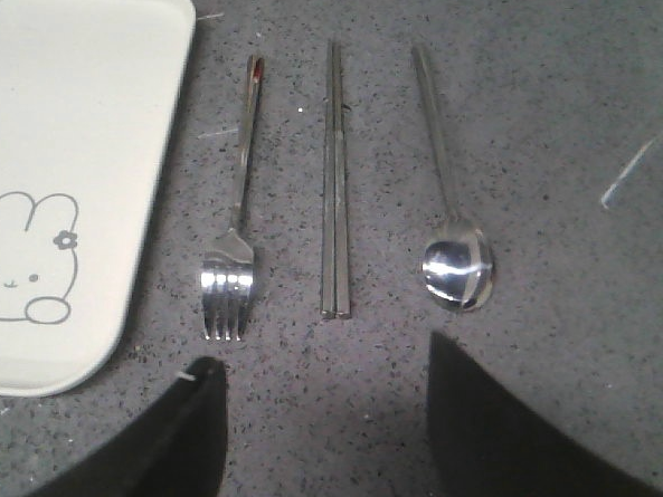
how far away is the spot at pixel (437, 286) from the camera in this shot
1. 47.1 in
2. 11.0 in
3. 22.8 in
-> 2.
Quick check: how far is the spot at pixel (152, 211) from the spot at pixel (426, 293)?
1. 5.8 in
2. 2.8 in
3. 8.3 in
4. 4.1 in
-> 1.
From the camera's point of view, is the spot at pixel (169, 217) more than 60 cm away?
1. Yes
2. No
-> 2.
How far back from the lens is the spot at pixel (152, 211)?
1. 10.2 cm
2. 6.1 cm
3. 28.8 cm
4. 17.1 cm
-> 3.
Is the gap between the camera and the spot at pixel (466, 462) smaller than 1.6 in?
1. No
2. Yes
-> 1.
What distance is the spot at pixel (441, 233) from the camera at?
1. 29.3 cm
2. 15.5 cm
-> 1.
